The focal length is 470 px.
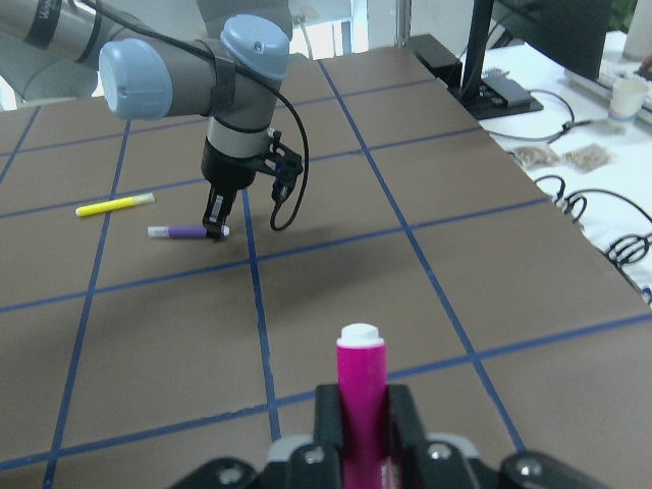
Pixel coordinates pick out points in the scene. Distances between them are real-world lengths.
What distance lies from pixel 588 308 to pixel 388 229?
290 mm

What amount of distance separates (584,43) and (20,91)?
189.8cm

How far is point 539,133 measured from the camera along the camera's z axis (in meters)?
1.038

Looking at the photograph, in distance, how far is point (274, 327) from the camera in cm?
61.1

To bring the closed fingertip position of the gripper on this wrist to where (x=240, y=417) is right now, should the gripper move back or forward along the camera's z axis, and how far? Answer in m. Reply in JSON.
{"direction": "forward", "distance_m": 0.363}

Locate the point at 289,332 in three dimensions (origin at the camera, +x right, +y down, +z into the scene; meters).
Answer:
(-0.049, 0.112, 0.603)

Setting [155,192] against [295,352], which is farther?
[155,192]

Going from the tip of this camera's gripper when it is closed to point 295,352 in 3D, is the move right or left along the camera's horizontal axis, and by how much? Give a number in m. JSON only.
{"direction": "left", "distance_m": 0.051}

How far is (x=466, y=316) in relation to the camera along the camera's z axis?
0.598 meters

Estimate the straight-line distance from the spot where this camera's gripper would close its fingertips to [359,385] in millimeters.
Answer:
20

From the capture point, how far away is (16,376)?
588mm

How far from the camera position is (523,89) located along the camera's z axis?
1.152m

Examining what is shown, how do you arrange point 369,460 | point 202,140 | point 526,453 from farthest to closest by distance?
1. point 202,140
2. point 369,460
3. point 526,453

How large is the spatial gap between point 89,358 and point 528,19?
103.9cm

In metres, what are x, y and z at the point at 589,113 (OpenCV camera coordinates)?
(0.600, -0.301, 1.085)

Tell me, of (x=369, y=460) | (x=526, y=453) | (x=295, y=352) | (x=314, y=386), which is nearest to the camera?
(x=526, y=453)

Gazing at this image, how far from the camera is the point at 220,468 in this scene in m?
0.105

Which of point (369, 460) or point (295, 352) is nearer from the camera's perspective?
point (369, 460)

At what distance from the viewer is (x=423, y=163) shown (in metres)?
0.857

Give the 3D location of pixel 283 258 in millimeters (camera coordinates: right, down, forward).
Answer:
(-66, 20, 706)

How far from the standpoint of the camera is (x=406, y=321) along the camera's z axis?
0.600 metres

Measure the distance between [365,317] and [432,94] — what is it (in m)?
0.641

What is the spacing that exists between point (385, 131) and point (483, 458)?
653mm

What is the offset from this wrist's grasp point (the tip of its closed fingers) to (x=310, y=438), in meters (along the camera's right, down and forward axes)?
(-0.017, -0.005, -0.032)

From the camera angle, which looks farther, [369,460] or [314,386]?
[314,386]

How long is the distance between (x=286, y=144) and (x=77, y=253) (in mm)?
429

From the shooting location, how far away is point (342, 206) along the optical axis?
786mm
